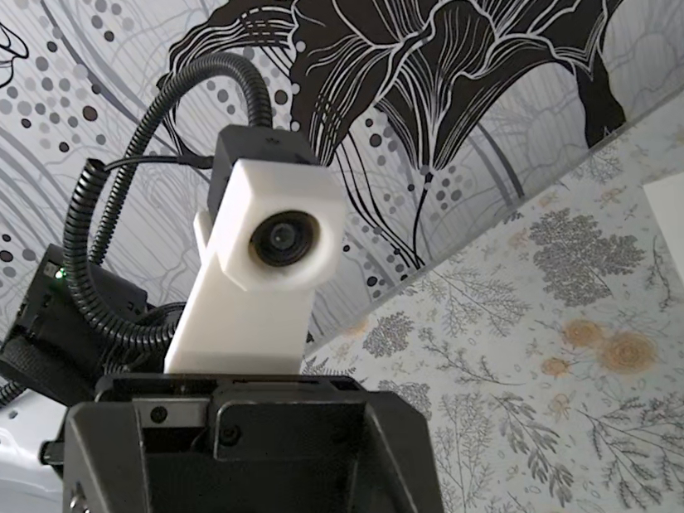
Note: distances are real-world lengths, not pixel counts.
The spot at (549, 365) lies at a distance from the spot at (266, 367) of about 42.7 centimeters.
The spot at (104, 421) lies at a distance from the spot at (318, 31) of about 52.0 centimeters.
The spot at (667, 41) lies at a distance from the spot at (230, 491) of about 75.5 centimeters.
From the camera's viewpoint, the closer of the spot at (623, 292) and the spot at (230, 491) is the spot at (230, 491).
